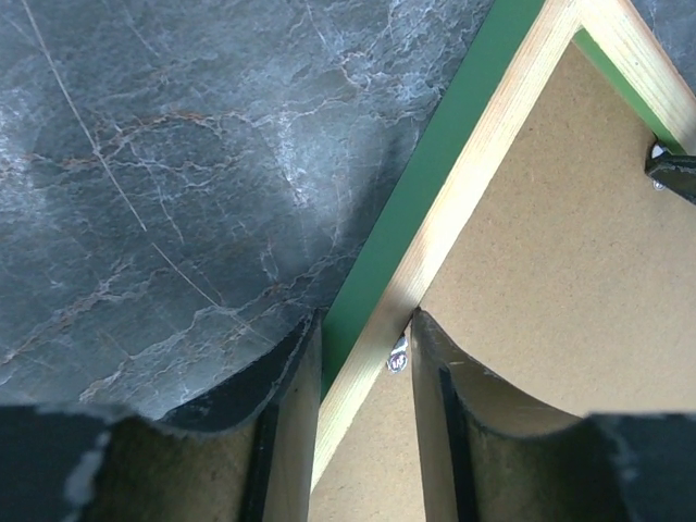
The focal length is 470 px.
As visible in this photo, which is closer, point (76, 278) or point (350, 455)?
point (76, 278)

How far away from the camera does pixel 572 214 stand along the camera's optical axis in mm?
171

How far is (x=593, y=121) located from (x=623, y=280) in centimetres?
8.4

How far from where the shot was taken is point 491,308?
0.171 metres

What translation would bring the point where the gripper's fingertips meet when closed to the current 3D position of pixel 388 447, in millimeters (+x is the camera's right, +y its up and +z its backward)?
(10, -52, -29)

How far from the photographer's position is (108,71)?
10.2 cm

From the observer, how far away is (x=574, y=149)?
15.7 cm

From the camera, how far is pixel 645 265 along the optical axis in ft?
0.680

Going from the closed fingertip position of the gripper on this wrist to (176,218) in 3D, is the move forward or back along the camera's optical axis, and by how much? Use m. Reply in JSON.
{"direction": "back", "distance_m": 0.028}

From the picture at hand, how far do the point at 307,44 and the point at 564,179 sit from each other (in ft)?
0.328

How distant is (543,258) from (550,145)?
0.043m

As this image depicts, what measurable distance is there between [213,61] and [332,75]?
0.030 meters

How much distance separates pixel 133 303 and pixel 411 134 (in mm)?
91

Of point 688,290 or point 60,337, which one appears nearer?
point 60,337

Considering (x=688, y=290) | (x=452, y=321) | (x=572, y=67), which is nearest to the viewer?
(x=572, y=67)

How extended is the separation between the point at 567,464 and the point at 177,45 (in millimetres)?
109

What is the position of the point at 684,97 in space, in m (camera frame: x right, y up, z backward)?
(0.118, 0.057, -0.158)

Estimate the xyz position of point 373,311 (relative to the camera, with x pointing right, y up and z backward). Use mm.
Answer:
(7, -14, -135)

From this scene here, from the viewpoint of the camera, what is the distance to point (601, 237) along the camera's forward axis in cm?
18.4

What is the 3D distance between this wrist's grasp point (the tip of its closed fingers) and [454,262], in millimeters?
34

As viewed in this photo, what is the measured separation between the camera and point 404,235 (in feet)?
0.439

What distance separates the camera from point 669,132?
6.41 inches

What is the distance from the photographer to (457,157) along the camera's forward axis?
12.7 cm

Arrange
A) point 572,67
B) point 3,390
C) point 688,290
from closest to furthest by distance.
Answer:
1. point 3,390
2. point 572,67
3. point 688,290

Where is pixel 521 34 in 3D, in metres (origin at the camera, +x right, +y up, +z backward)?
(0.046, 0.060, -0.122)

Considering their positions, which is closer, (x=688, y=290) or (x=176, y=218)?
(x=176, y=218)

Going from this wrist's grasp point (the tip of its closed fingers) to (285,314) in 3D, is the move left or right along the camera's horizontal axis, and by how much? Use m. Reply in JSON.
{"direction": "left", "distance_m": 0.025}
